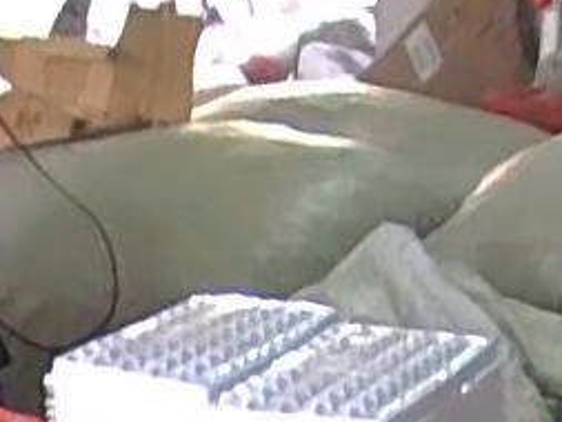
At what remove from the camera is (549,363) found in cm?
200.1

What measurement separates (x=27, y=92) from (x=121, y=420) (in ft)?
7.40

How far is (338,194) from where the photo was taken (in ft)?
8.33

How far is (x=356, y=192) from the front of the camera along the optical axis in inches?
99.97

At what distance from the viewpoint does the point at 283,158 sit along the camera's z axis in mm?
2557

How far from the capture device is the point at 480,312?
2033 millimetres

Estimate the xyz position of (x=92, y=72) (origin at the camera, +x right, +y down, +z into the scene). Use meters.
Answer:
(-0.374, -0.273, 2.707)

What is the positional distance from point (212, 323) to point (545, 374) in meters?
1.39

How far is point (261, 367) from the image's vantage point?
605 mm

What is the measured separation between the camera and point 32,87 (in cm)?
277.1

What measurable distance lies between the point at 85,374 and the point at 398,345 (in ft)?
0.47

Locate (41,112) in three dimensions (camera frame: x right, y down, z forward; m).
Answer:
(-0.498, -0.204, 2.834)

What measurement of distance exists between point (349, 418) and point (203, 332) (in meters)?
0.13

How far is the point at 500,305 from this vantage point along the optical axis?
2151mm

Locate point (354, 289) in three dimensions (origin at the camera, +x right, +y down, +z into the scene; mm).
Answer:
(99, 107, 1819)

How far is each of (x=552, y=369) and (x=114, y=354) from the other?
145.1 centimetres

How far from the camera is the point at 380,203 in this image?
8.410ft
